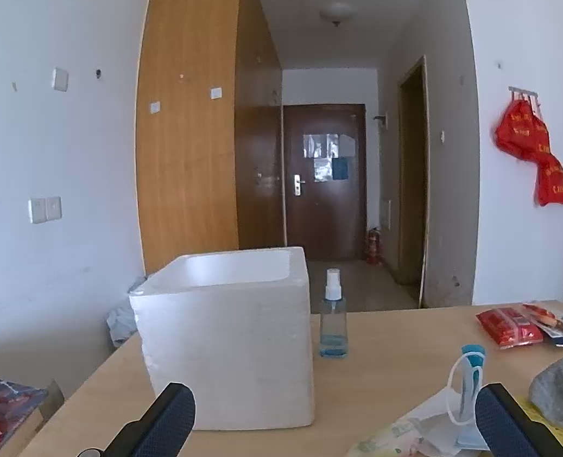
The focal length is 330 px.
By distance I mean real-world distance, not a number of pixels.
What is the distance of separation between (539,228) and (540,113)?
0.675 m

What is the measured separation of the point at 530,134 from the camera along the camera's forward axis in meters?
1.297

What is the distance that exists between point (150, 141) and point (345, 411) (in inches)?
69.41

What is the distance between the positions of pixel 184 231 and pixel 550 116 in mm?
2162

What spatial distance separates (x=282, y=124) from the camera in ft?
13.355

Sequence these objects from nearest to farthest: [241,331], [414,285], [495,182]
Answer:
[241,331] → [495,182] → [414,285]

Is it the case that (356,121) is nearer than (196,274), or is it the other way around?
(196,274)

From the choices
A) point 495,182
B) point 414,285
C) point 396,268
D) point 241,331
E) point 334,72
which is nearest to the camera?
point 241,331

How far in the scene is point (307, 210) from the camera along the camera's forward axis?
4164 millimetres

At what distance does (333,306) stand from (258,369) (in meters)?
0.185

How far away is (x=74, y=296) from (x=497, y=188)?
2055mm

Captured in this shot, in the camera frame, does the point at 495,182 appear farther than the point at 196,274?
Yes

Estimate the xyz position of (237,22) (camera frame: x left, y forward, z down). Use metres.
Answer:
(0.287, 1.616, -1.166)

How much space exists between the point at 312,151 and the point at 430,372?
3879mm

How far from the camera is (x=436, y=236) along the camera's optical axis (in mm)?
2133

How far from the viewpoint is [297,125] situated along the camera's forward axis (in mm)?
4058

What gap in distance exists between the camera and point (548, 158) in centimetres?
133.4

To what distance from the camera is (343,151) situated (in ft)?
13.271

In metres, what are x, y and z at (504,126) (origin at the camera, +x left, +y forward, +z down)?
(-1.081, 1.363, -0.571)

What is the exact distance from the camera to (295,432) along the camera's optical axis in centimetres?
29.7

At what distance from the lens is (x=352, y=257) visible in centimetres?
418.4

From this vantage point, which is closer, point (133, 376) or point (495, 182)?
point (133, 376)

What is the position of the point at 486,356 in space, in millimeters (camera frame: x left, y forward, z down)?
(-297, 392, 179)
